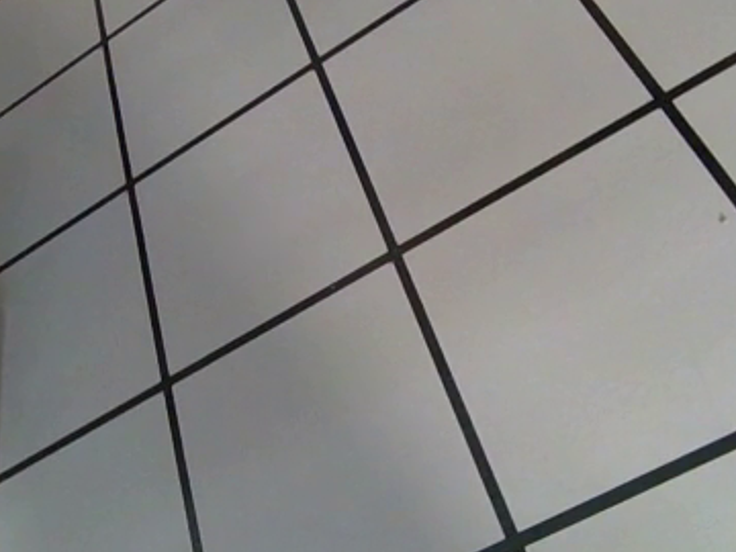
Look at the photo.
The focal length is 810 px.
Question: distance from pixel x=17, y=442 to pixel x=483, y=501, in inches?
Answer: 7.7 in

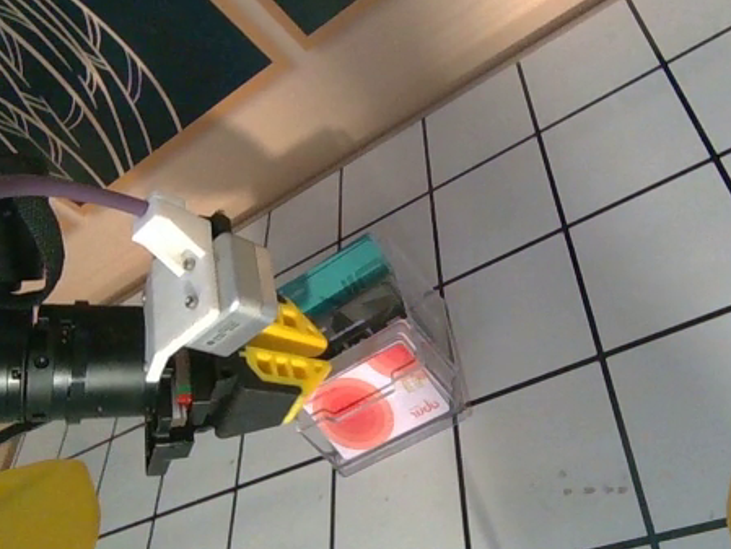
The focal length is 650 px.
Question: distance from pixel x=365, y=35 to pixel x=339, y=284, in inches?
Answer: 10.2 in

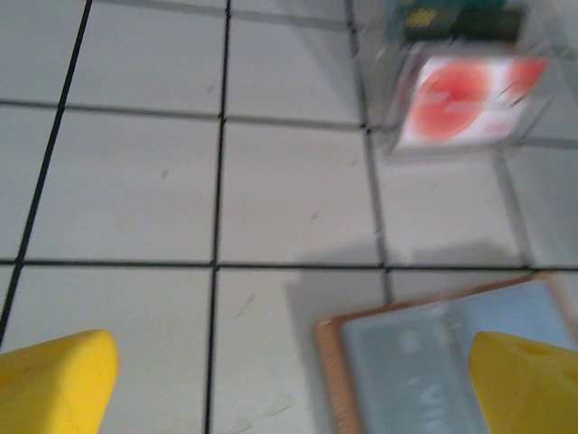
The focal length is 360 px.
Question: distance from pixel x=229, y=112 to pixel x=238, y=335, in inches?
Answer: 5.6 in

